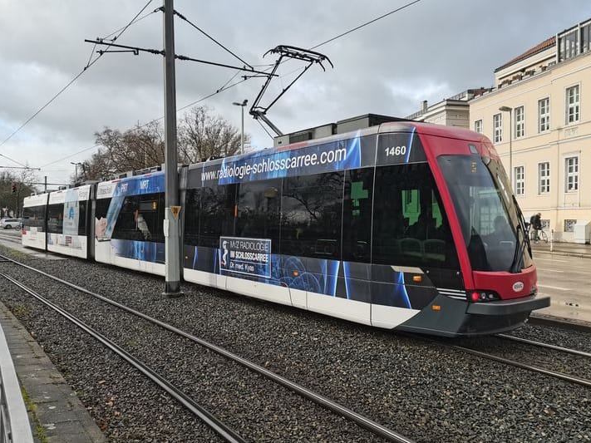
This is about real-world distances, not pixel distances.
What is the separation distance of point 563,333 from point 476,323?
2500 mm

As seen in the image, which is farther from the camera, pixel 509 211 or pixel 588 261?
pixel 588 261

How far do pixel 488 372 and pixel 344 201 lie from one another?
10.5ft

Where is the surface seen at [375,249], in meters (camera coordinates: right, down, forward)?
(1.15, 0.41, 7.12)

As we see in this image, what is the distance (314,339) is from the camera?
7.38 metres

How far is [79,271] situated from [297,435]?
45.8ft

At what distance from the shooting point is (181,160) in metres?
42.1

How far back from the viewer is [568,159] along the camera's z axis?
3117 cm

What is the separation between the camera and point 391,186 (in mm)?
6997

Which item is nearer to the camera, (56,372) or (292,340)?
(56,372)

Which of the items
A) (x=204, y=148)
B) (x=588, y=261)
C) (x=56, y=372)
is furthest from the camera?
(x=204, y=148)

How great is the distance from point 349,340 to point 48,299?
698cm

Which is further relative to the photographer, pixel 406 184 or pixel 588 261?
pixel 588 261

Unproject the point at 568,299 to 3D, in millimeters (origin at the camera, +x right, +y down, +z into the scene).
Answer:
(5809, 1664, 10477)

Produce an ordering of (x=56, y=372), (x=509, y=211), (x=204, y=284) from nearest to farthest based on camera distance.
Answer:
(x=56, y=372), (x=509, y=211), (x=204, y=284)

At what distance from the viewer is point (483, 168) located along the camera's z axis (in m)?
6.88

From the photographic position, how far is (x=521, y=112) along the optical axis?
35.9 m

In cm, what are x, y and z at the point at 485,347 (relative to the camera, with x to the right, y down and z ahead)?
(266, 176, 693)

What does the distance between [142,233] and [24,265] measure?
645 centimetres

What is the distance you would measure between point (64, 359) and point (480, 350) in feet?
18.1

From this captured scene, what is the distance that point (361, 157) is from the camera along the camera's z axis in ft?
24.6

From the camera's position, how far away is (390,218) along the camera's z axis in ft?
22.8

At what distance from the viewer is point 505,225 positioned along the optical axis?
666 cm
